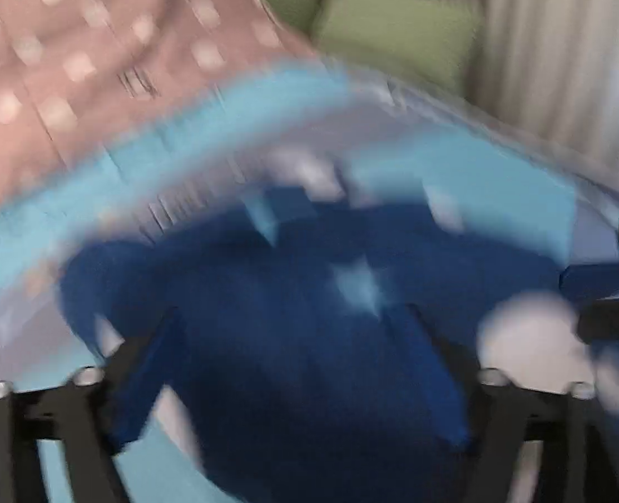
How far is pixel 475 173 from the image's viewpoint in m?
0.41

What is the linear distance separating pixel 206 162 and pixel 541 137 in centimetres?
114.5

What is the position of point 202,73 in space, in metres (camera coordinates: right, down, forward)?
(-0.250, -0.416, 0.695)

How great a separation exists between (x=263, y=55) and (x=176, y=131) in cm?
37.7

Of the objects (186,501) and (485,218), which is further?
(485,218)

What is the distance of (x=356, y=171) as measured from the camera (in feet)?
1.21

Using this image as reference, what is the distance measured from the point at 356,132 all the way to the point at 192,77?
458mm

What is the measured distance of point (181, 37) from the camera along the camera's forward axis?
71.7cm

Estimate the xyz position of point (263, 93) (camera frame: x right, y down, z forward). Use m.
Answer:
(-0.088, -0.309, 0.618)

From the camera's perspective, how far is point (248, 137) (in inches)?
20.29

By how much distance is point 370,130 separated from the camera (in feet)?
1.54

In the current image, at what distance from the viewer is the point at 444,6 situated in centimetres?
75.9

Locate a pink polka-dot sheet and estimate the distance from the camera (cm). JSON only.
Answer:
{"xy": [39, 49], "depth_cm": 53.8}

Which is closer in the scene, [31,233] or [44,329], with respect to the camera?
[44,329]

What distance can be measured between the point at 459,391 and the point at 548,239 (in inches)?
13.97

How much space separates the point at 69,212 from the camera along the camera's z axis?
1.469ft

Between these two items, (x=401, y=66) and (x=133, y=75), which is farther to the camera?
(x=401, y=66)

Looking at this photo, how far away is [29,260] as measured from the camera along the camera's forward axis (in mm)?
370
